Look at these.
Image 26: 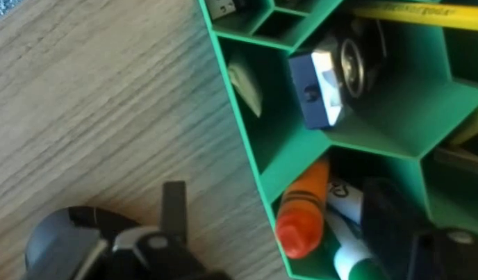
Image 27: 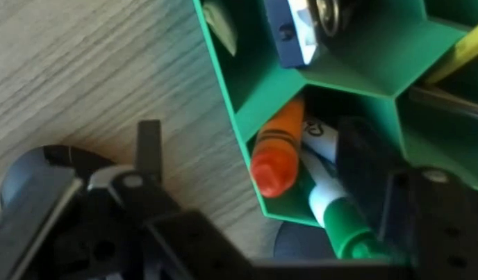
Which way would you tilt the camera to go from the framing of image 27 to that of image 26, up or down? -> up
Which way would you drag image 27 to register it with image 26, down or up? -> down
